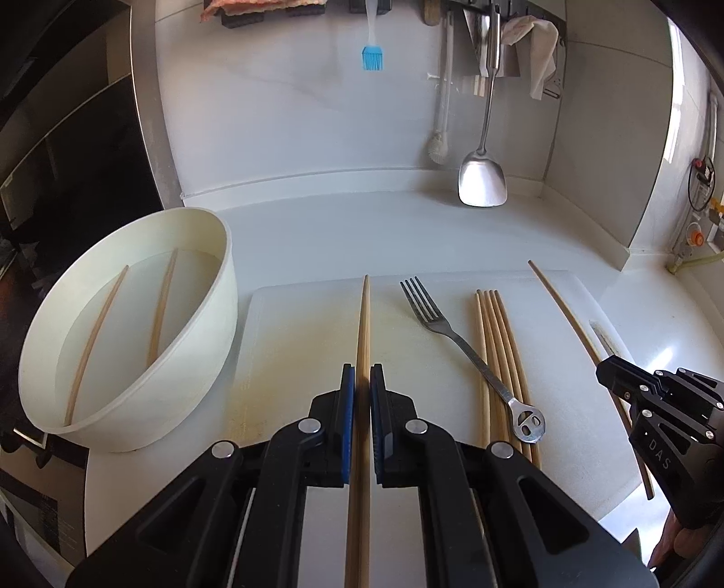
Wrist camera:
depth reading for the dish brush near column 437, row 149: 41.5 centimeters
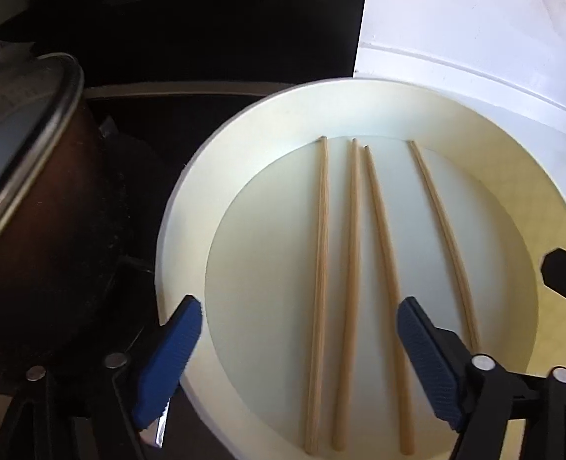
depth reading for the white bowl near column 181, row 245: 16.5 centimeters
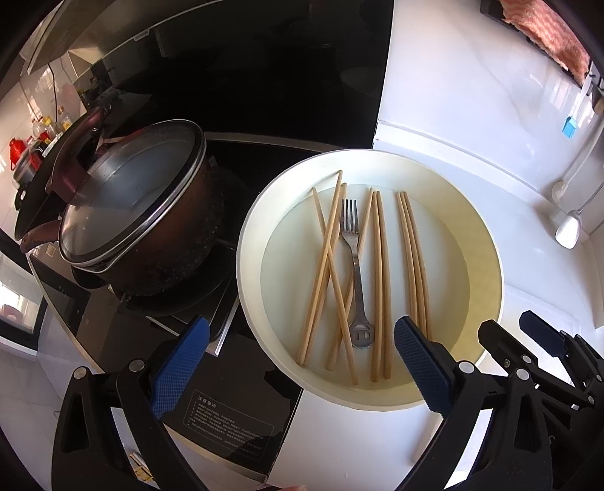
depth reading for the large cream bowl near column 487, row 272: 20.9 centimeters
